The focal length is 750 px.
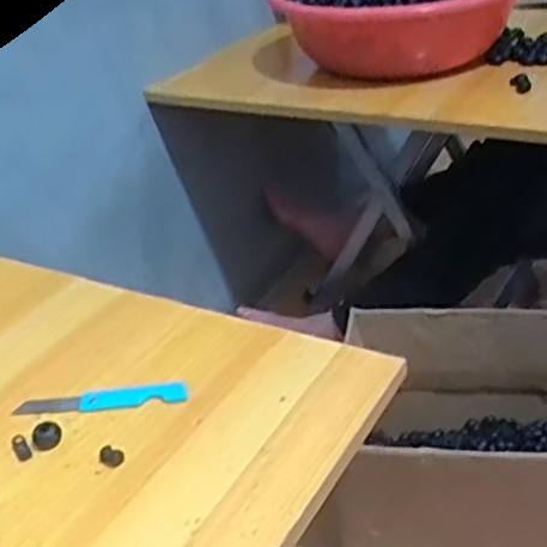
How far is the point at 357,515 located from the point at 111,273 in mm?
534

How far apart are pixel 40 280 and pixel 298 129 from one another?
63.5 cm

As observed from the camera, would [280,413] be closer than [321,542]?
Yes

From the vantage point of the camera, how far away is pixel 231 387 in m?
0.502

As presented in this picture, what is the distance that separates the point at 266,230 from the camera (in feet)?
4.464

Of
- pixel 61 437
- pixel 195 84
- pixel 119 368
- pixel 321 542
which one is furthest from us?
pixel 195 84

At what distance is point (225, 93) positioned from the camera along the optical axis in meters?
1.019

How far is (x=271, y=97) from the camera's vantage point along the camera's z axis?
0.998 meters

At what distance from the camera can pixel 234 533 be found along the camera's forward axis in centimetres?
40.0

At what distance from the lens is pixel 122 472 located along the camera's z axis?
448 mm

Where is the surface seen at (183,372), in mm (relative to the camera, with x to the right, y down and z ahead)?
(-62, 69, 524)

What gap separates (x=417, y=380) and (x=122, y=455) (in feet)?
2.351

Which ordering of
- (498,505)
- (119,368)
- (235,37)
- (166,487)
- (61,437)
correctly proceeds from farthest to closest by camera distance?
(235,37), (498,505), (119,368), (61,437), (166,487)

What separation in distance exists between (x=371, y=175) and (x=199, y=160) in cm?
27.5

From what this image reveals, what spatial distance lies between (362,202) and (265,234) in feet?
0.744

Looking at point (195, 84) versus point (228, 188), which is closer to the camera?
point (195, 84)

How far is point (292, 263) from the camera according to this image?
1.376 m

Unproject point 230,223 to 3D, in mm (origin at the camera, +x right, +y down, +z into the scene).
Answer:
(-76, -89, 1328)

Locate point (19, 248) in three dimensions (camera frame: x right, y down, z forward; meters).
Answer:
(-0.332, -0.033, 0.992)

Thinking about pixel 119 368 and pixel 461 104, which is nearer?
pixel 119 368

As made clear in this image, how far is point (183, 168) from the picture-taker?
3.867 ft

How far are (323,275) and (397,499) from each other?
0.581m

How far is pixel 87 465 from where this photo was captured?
46.2 centimetres
